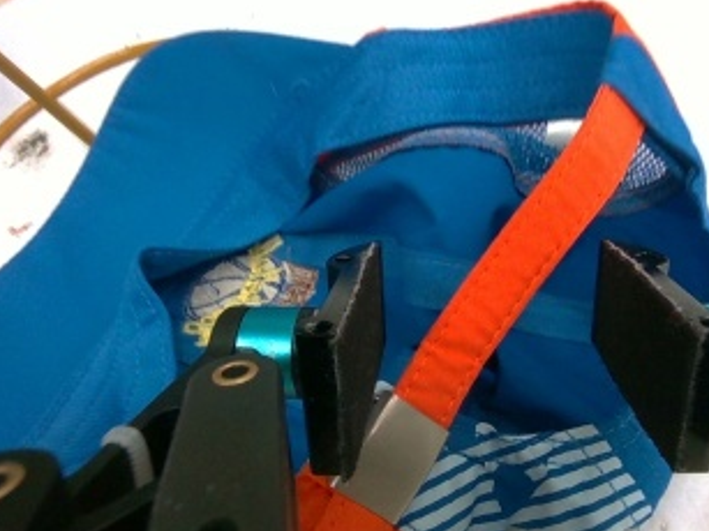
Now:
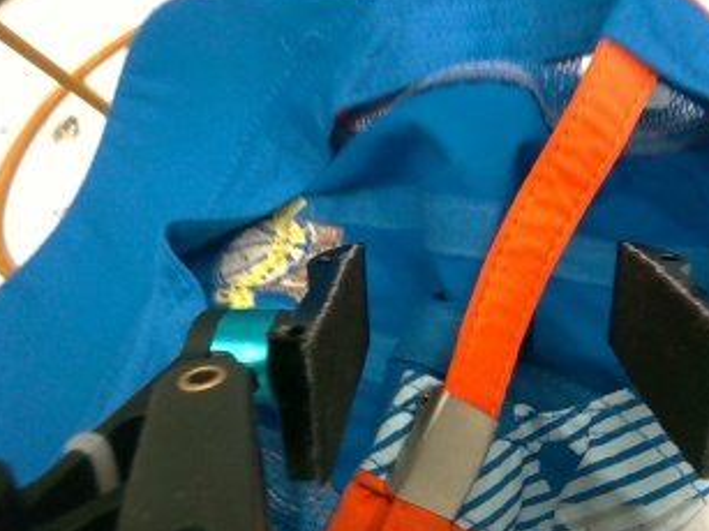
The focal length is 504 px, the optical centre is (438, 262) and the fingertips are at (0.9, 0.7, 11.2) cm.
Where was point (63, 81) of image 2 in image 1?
[36, 97]
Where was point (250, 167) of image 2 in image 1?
[229, 202]
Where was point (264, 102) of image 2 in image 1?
[249, 141]
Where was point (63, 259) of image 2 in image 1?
[24, 280]
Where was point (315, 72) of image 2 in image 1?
[301, 117]
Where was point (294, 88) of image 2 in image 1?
[279, 130]
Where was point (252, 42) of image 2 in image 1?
[246, 86]
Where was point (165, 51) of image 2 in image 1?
[156, 88]
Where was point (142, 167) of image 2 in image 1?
[119, 195]
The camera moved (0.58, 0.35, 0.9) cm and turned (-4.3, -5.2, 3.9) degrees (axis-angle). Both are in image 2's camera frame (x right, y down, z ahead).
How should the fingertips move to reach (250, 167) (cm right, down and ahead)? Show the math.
In image 1: (229, 202)
Lens distortion: small
Without the rotation = (229, 202) rotated by (4.3, 5.2, -3.9) degrees = (274, 178)
Disparity in x = 274 - 250 = 24 px
Pixels from centre = 274 - 438 = -164 px
Depth = (focal length · move right - pixels from centre · move ahead) / disparity = (504 · 0.58 - (-164) · 0.9) / 24 = (292.32 - (-147.6)) / 24 = 439.92 / 24 = 18.3 cm
Right of the camera = (x - centre x) · depth / focal length = (250 - 438) · 18.3 / 504 = -6.8 cm
Down from the camera = (y - centre y) · depth / focal length = (167 - 262) · 18.3 / 504 = -3.4 cm
From the fingertips = (right, down, depth) - fingertips = (-6.8, -3.4, 18.3) - (0.9, 0.7, 11.2) = (-7.7, -4.1, 7.1) cm
Would the fingertips close on that exact spot? no
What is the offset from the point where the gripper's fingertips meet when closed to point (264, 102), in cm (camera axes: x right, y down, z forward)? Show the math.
In image 1: (249, 141)
Lens distortion: small
Without the rotation = (249, 141) rotated by (4.3, 5.2, -3.9) degrees = (288, 116)
Disparity in x = 288 - 264 = 24 px
Pixels from centre = 288 - 438 = -150 px
Depth = (focal length · move right - pixels from centre · move ahead) / disparity = (504 · 0.58 - (-150) · 0.9) / 24 = (292.32 - (-135)) / 24 = 427.32 / 24 = 17.8 cm
Right of the camera = (x - centre x) · depth / focal length = (264 - 438) · 17.8 / 504 = -6.1 cm
Down from the camera = (y - centre y) · depth / focal length = (102 - 262) · 17.8 / 504 = -5.7 cm
From the fingertips = (right, down, depth) - fingertips = (-6.1, -5.7, 17.8) - (0.9, 0.7, 11.2) = (-7.0, -6.4, 6.6) cm
Would the fingertips close on that exact spot? no
